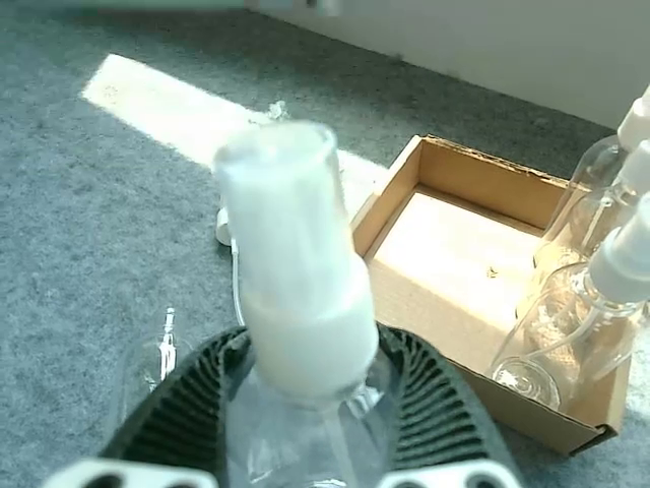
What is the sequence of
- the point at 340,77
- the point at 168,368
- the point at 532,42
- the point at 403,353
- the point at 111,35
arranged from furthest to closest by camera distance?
1. the point at 111,35
2. the point at 340,77
3. the point at 532,42
4. the point at 168,368
5. the point at 403,353

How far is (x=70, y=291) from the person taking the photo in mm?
278

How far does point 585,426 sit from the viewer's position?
0.642ft

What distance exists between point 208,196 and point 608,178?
25.3 cm

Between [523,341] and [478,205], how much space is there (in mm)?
109

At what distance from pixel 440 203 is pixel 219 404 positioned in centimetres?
26.7

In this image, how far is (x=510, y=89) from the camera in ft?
1.43

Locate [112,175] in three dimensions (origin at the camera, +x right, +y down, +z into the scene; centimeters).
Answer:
(-17.0, -5.2, 34.7)

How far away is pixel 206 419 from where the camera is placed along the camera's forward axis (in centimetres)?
8.9

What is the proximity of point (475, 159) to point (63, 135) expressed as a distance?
32.7 cm

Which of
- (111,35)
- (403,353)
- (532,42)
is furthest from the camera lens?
(111,35)

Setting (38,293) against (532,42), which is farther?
(532,42)

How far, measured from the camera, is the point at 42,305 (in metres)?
0.27

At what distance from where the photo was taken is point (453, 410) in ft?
0.29

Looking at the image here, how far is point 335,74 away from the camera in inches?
17.90

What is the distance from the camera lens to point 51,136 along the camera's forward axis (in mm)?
375

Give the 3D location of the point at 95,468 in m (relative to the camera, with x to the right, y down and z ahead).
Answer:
(-0.037, 0.034, 0.070)

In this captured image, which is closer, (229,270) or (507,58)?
(229,270)

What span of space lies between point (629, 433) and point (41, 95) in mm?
510

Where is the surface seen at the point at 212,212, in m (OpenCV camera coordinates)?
(-0.088, -0.022, 0.324)

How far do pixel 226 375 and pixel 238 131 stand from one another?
0.32 m

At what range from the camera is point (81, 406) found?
0.23 m
